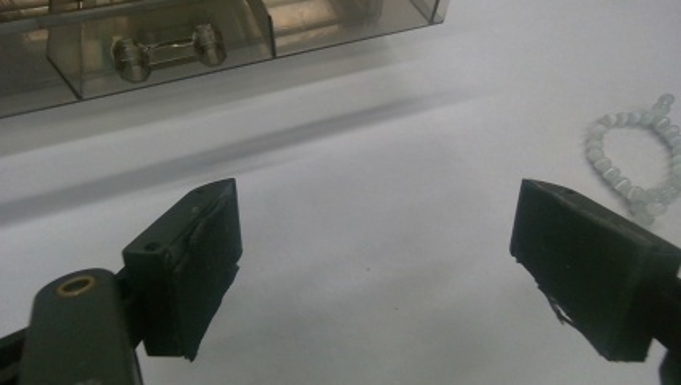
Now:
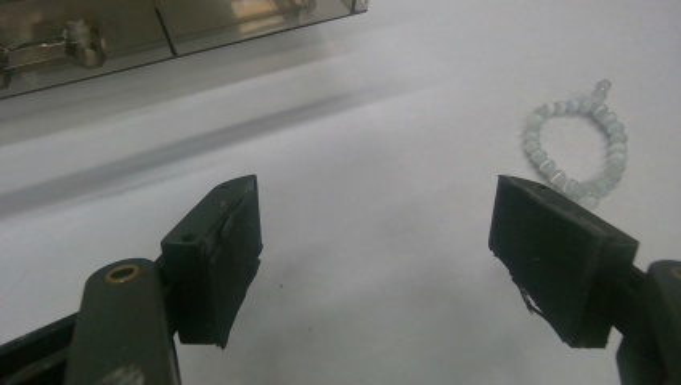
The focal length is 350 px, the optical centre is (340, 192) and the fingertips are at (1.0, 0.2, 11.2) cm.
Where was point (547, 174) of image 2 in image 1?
[611, 180]
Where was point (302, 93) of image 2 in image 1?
[376, 95]
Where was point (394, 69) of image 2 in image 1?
[461, 76]
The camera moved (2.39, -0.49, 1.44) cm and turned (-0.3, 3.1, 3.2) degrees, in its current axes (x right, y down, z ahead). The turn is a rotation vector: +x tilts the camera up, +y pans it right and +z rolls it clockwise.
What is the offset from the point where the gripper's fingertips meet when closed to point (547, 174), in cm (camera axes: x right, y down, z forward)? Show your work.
Same point in image 1: (611, 180)
Lens distortion: small
Without the rotation = (611, 180) rotated by (0.3, -3.1, -3.2) degrees = (581, 165)
Disparity in x = 581 - 547 = 34 px
Pixels from centre = 581 - 340 = 241 px
Depth = (focal length * move right - pixels from centre * move ahead) / disparity = (350 * 2.39 - 241 * 1.44) / 34 = (836.5 - 347.04) / 34 = 489.46 / 34 = 14.4 cm
Right of the camera = (x - centre x) * depth / focal length = (547 - 340) * 14.4 / 350 = 8.5 cm
Down from the camera = (y - centre y) * depth / focal length = (174 - 192) * 14.4 / 350 = -0.7 cm
From the fingertips = (right, down, depth) - fingertips = (8.5, -0.7, 14.4) - (1.0, 0.2, 11.2) = (7.5, -0.9, 3.2) cm
Between the fingers? no
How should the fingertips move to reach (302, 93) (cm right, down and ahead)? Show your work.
Same point in image 1: (376, 95)
Lens distortion: small
Without the rotation = (376, 95) rotated by (0.3, -3.1, -3.2) degrees = (351, 92)
Disparity in x = 351 - 302 = 49 px
Pixels from centre = 351 - 340 = 11 px
Depth = (focal length * move right - pixels from centre * move ahead) / disparity = (350 * 2.39 - 11 * 1.44) / 49 = (836.5 - 15.84) / 49 = 820.66 / 49 = 16.7 cm
Right of the camera = (x - centre x) * depth / focal length = (302 - 340) * 16.7 / 350 = -1.8 cm
Down from the camera = (y - centre y) * depth / focal length = (93 - 192) * 16.7 / 350 = -4.7 cm
From the fingertips = (right, down, depth) - fingertips = (-1.8, -4.7, 16.7) - (1.0, 0.2, 11.2) = (-2.8, -4.9, 5.5) cm
Between the fingers? no
